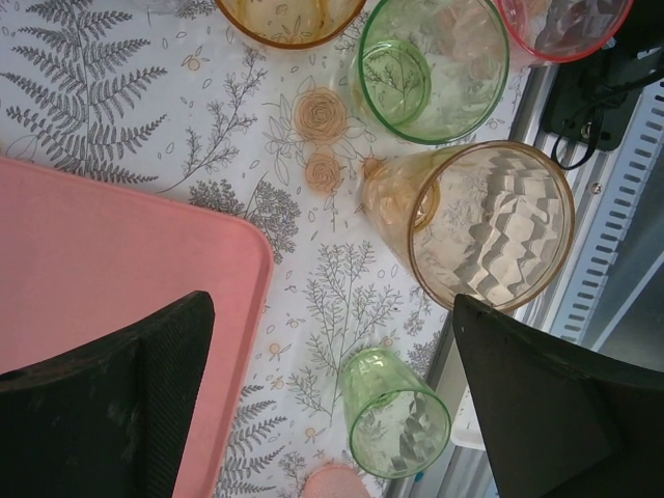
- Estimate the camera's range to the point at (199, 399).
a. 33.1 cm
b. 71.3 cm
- a
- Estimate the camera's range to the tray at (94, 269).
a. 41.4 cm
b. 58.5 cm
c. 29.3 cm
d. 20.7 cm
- c
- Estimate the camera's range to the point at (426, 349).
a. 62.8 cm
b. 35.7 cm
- b
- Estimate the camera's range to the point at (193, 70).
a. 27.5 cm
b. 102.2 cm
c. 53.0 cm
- a
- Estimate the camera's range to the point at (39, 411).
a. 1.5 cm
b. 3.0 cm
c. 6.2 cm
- c
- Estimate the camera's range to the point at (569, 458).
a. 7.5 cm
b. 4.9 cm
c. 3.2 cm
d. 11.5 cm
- a
